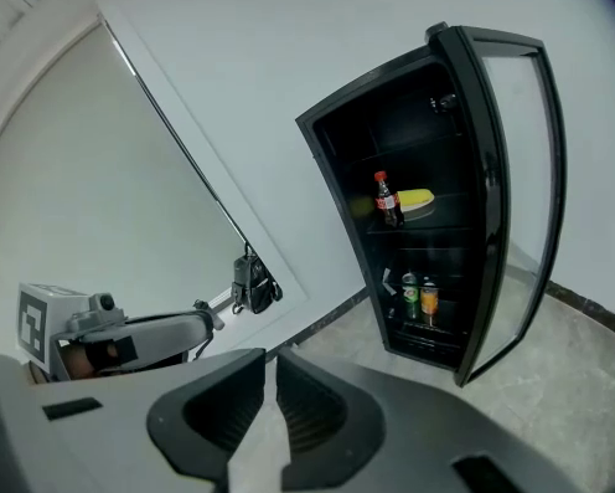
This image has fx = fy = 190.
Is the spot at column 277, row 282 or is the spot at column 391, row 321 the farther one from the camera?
The spot at column 277, row 282.
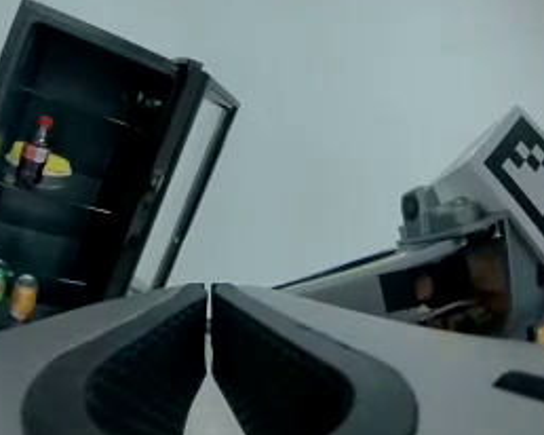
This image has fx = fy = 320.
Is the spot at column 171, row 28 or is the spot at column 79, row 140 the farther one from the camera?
The spot at column 171, row 28.
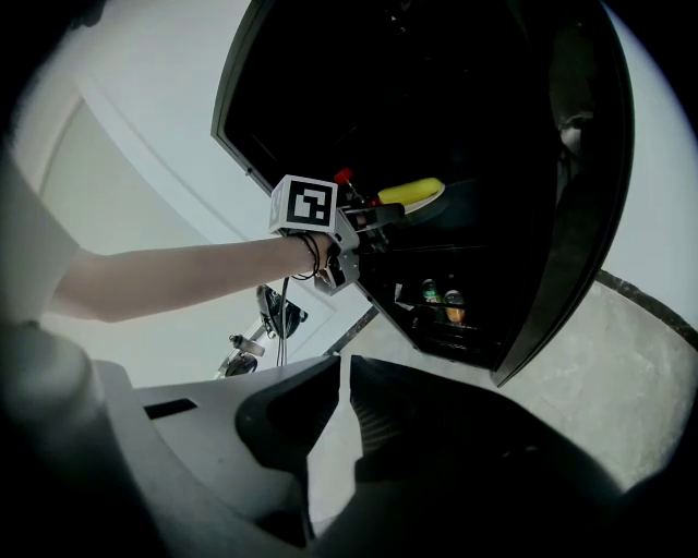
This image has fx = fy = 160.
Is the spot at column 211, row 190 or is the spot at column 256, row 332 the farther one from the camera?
The spot at column 256, row 332.
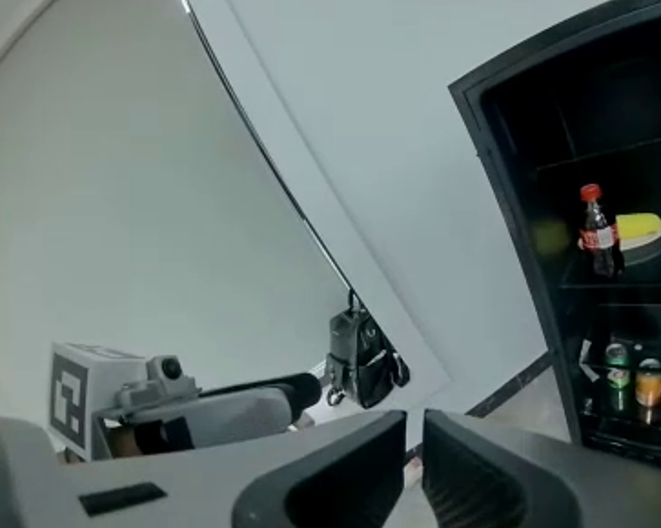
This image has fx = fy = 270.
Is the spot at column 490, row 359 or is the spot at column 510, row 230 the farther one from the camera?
The spot at column 490, row 359.
